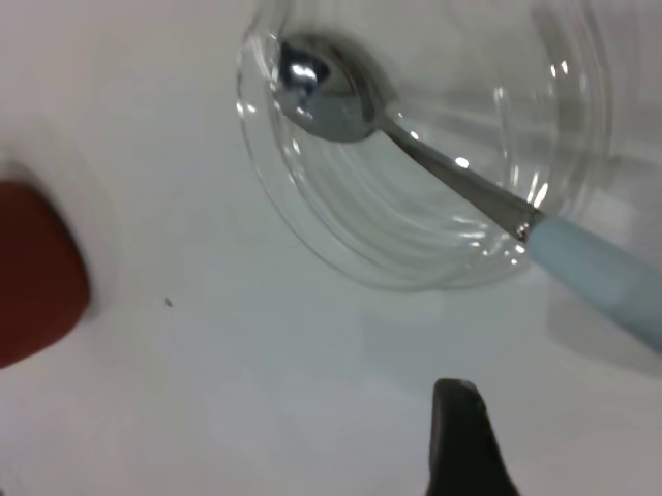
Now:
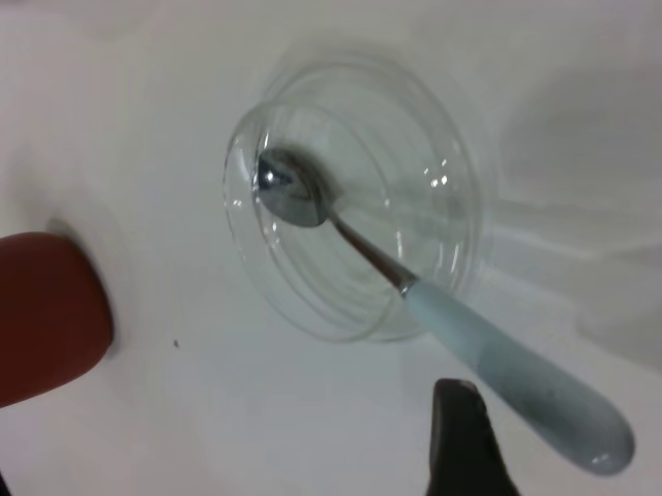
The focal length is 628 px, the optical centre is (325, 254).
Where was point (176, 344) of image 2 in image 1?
[169, 303]
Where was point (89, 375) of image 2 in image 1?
[62, 341]
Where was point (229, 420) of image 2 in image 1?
[234, 388]
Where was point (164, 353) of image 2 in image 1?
[153, 315]
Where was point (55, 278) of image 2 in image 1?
[15, 231]
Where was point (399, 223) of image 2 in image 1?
[480, 135]
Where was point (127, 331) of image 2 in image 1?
[106, 290]
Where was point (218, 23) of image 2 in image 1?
out of view
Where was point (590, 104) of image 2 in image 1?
out of view
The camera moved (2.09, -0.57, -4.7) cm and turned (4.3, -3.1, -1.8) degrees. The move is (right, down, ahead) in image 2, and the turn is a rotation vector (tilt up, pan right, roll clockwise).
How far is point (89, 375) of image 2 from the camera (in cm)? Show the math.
In image 1: (62, 341)
Lens distortion: small
Corrected for the turn = (62, 341) rotated by (-4.3, 3.1, 1.8) degrees = (95, 380)
Disparity in x = 95 - 89 = 6 px, too small to triangulate
Depth by eye: about 43.2 cm
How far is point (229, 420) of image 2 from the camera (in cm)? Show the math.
In image 1: (234, 388)
Lens distortion: small
Corrected for the turn = (234, 388) rotated by (-4.3, 3.1, 1.8) degrees = (262, 435)
Disparity in x = 262 - 229 = 33 px
Pixels from centre = 262 - 325 = -63 px
Depth = (focal length * move right - pixels from centre * move ahead) / disparity = (628 * 2.09 - (-63) * (-4.7)) / 33 = (1312.52 - 296.1) / 33 = 1016.42 / 33 = 30.8 cm
